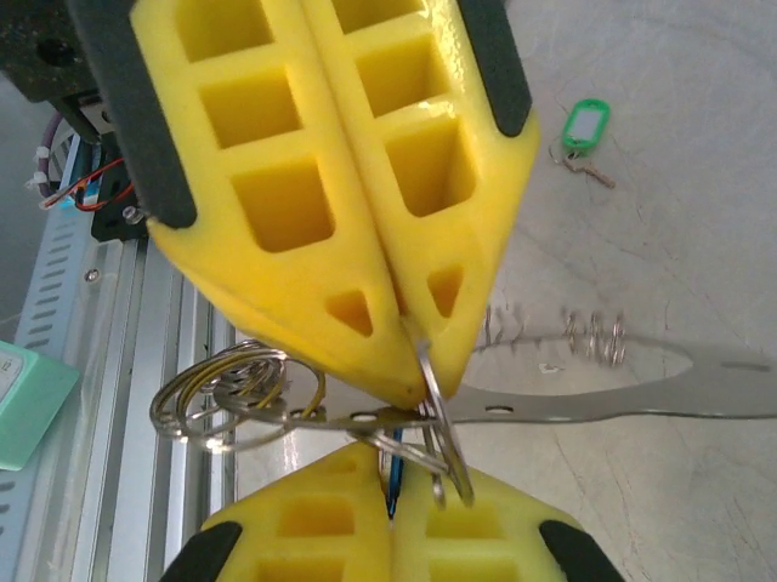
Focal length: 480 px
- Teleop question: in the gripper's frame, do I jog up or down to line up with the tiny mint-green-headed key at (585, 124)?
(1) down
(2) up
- 2
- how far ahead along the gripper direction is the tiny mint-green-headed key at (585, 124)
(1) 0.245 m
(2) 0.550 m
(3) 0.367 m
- 1
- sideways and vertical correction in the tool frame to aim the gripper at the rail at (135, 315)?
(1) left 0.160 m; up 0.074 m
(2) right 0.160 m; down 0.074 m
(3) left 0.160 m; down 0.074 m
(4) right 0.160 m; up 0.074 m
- 3
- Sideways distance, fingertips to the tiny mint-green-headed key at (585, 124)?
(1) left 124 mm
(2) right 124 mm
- 2
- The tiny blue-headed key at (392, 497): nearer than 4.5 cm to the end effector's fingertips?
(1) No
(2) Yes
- 2
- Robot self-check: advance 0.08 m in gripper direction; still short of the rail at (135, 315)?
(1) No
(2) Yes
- 2
